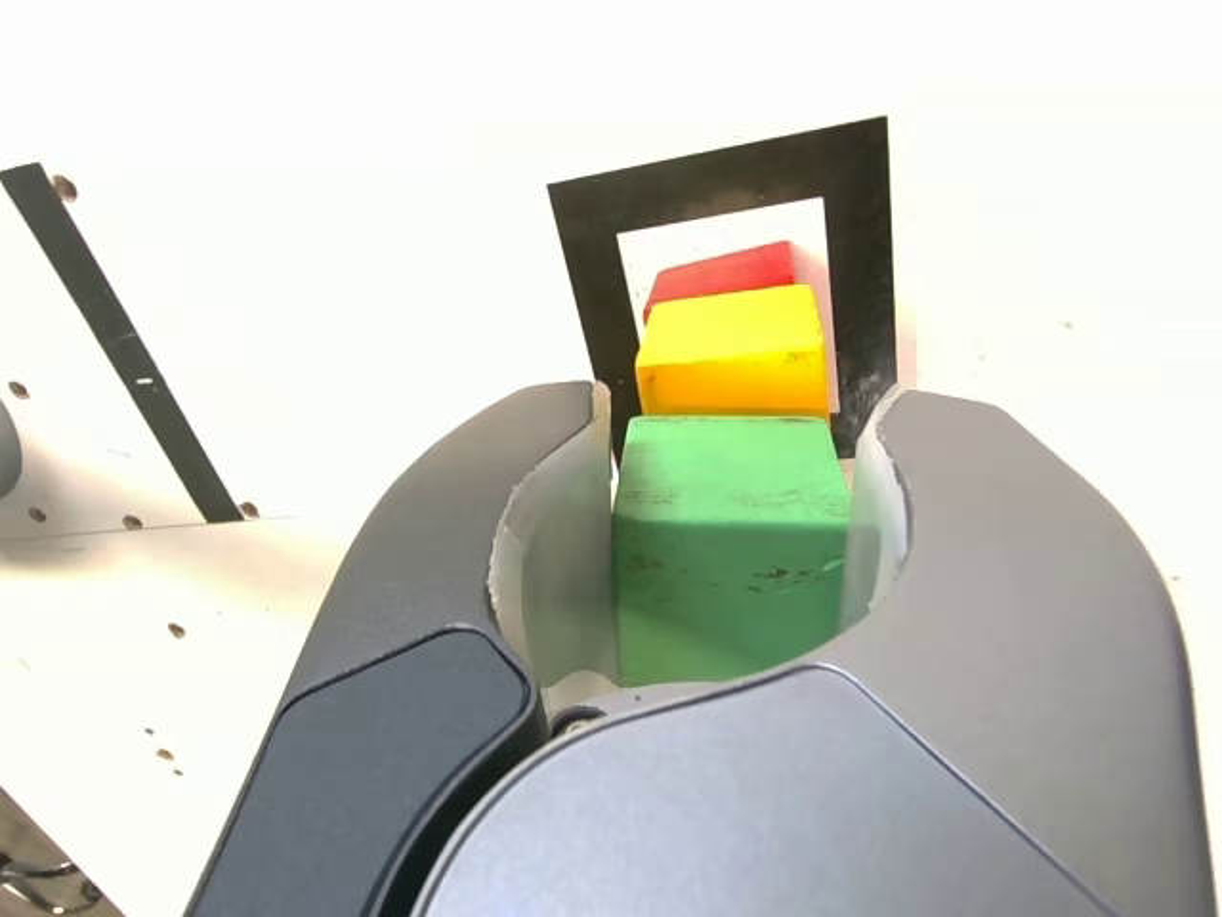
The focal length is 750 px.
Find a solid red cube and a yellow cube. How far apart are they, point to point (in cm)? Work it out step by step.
Solid red cube: at (770, 266), depth ≈ 20.9 cm
Yellow cube: at (732, 352), depth ≈ 15.8 cm
Gap across the image ≈ 3.7 cm
Depth gap = 20.9 - 15.8 = 5.1 cm
Total distance = √(gap across the image² + depth gap²) = √(3.7² + 5.1²) = 6.3 cm
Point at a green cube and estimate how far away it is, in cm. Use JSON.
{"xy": [732, 505], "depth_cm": 12.3}
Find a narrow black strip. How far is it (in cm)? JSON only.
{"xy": [193, 459], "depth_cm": 30.9}
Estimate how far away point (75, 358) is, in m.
0.292
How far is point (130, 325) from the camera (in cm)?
27.9
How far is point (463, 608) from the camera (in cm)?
7.5
